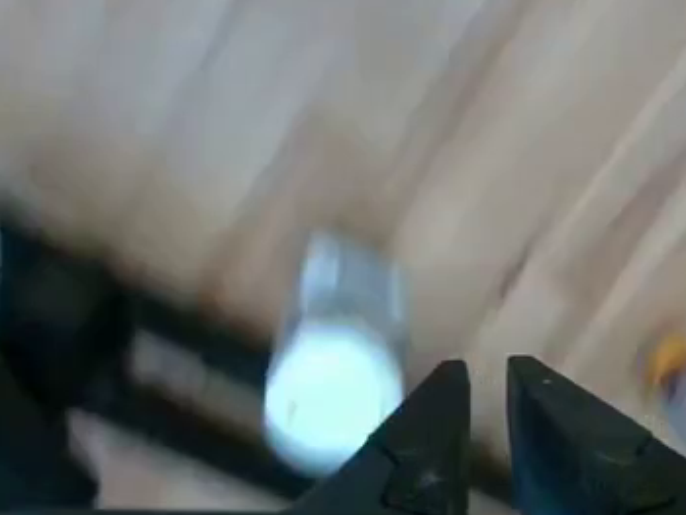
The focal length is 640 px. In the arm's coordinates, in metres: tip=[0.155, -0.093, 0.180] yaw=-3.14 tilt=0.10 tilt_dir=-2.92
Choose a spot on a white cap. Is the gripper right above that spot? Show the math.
White cap: pixel (336, 376)
Going straight down, the gripper lands at: (402, 179)
Gap right in the picture ~ -0.030 m
Gap up in the picture ~ -0.044 m
Picture right, in the arm's axes = (cos(yaw), sin(yaw)) = (cos(-3.14), sin(-3.14)) = (-1.000, -0.002)
Picture up, in the arm's axes = (-sin(yaw), cos(yaw)) = (0.002, -1.000)
Move = gap right * picture right + gap up * picture up = -0.030 * (-1.000, -0.002) + (-0.044) * (0.002, -1.000) = (0.030, 0.044) m
New position = tip + move = (0.155, -0.093) + (0.030, 0.044) = (0.185, -0.049) m
Length of the move = sqrt(0.030**2 + 0.044**2) = 0.053 m
Lined up (within 0.02 m)? 0.053 >= 0.02, so no
